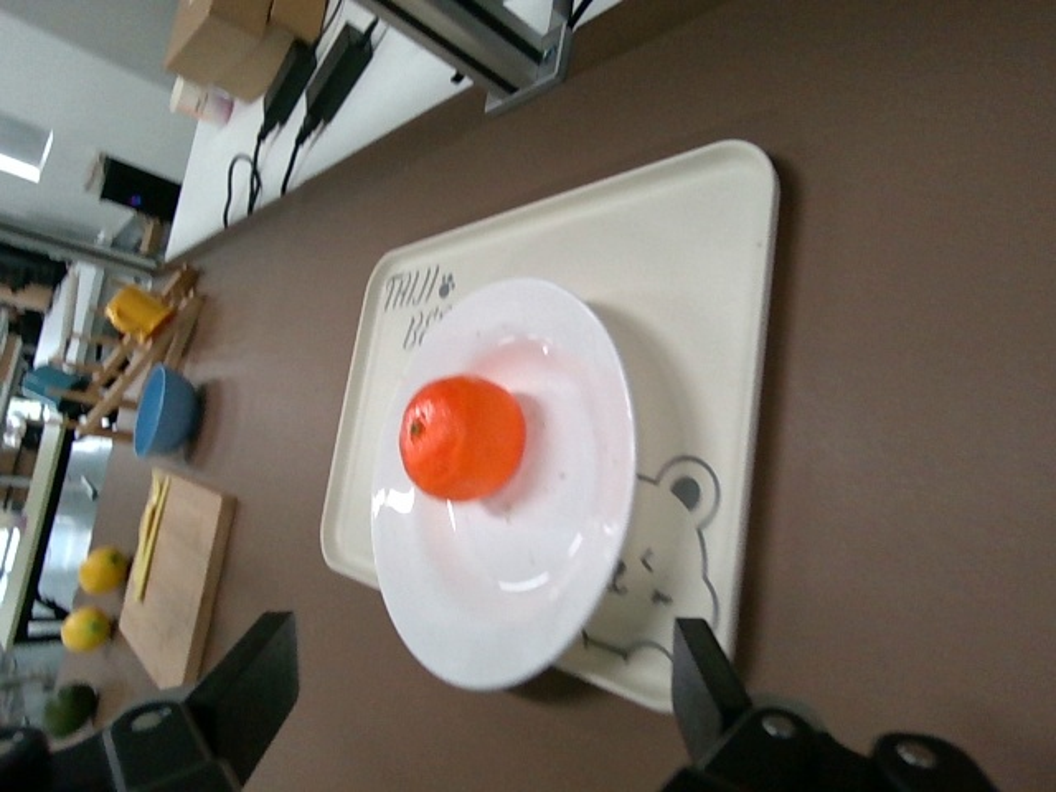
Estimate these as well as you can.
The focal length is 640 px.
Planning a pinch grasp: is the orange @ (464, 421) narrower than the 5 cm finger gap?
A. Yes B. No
B. No
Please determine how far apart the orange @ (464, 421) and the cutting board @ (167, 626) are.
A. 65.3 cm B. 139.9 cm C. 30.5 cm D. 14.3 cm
A. 65.3 cm
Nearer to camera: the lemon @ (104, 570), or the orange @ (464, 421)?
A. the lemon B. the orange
B. the orange
